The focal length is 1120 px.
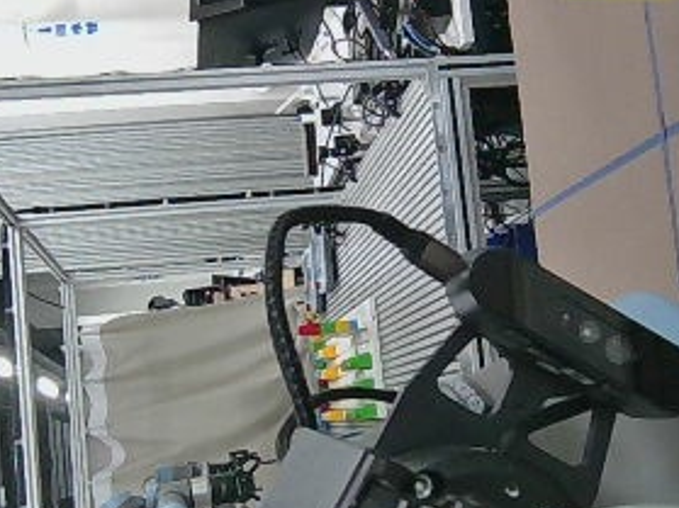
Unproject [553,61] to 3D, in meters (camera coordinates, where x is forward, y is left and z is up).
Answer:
(1.301, -0.245, 0.220)

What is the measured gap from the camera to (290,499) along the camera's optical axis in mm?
284

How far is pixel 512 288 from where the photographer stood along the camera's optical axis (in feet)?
1.18

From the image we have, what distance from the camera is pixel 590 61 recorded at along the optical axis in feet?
3.90

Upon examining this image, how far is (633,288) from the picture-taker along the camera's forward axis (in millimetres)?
1118

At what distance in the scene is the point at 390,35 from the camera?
2.25 metres

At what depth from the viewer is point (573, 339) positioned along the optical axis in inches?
14.27

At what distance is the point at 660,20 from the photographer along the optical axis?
1016mm

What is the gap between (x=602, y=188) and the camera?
3.869ft

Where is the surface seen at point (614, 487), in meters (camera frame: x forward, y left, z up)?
(0.422, -0.104, -0.088)

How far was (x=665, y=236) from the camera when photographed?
1039mm

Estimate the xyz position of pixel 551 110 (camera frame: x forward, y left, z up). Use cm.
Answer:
(132.5, -24.7, 16.7)
